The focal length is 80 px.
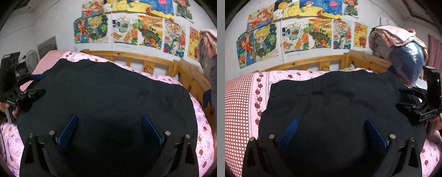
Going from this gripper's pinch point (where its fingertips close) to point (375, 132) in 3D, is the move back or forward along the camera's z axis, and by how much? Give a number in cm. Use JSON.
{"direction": "back", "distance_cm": 4.7}

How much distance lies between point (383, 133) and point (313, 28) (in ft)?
2.968

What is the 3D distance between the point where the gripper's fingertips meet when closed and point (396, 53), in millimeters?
557

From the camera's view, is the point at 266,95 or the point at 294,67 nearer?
the point at 266,95

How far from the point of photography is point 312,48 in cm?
73.9

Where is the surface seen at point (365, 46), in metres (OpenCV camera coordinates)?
(0.476, -0.694, 1.016)

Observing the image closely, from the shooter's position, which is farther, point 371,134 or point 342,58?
point 342,58

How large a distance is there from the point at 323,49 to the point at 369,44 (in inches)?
18.61

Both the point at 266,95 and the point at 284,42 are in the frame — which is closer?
the point at 266,95

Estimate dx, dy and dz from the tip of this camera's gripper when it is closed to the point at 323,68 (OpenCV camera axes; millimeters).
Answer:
(-93, -314, 725)

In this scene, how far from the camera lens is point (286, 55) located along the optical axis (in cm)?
65.0

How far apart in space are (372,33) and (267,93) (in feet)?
2.641

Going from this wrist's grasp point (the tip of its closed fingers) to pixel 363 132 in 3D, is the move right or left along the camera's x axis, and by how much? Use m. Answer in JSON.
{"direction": "right", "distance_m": 0.045}

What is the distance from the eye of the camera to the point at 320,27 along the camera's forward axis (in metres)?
0.641

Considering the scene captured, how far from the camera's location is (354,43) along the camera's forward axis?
0.918 metres

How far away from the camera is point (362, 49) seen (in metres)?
1.027

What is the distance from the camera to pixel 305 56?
0.750 meters

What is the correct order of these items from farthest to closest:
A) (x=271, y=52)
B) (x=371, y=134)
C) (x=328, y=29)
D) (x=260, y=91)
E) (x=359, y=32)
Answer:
1. (x=359, y=32)
2. (x=328, y=29)
3. (x=271, y=52)
4. (x=260, y=91)
5. (x=371, y=134)

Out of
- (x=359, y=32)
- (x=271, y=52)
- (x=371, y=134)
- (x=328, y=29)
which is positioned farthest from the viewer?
(x=359, y=32)

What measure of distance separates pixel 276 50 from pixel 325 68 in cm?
54.7

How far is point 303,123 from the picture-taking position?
0.384ft

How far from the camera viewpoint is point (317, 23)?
603mm

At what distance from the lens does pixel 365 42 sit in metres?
0.971

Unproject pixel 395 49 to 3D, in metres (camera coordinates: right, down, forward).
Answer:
(0.404, -0.288, 0.362)

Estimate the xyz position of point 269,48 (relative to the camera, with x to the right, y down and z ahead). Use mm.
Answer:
(-574, -420, 516)

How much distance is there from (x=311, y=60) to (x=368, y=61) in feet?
1.784

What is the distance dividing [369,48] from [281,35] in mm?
1177
